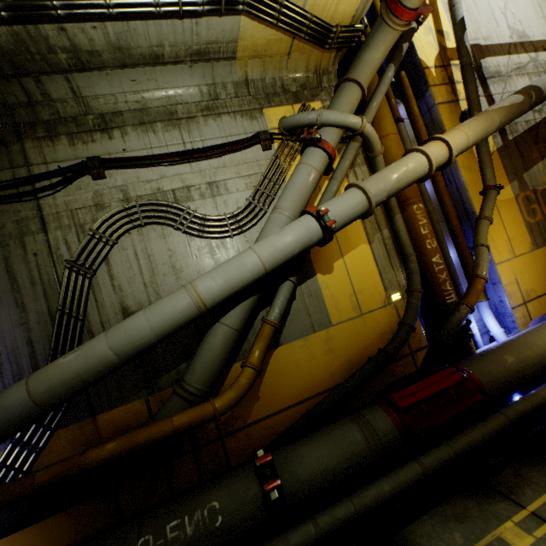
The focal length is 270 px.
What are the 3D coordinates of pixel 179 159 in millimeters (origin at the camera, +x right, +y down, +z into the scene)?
(-1663, -2012, 4859)

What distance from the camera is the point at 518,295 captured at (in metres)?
6.32

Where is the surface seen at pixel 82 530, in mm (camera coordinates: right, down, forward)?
(-2724, 3675, 3900)

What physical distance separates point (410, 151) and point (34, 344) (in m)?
6.83

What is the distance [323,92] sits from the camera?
5.83 metres

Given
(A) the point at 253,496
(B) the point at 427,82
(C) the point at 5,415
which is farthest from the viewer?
(B) the point at 427,82

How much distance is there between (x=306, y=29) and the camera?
471 cm

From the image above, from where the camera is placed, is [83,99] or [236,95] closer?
[83,99]

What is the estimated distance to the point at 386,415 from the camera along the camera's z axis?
398cm

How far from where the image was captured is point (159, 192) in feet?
15.6

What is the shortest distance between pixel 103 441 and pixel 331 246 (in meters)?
4.96

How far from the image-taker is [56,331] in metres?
4.08

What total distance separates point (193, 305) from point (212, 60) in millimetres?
4412

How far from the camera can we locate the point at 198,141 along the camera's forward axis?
505 cm

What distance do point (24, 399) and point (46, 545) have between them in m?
2.59

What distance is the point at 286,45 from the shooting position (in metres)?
5.02

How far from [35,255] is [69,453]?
2995 millimetres

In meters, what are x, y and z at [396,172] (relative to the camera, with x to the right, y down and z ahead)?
(2.03, -1.65, 4.49)

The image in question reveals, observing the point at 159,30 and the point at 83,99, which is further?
the point at 83,99

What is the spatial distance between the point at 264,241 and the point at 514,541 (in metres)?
4.07

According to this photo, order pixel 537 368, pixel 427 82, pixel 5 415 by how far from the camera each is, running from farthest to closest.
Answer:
pixel 427 82
pixel 537 368
pixel 5 415

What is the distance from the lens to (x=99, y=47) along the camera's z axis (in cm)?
405

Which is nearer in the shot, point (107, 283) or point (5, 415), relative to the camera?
point (5, 415)
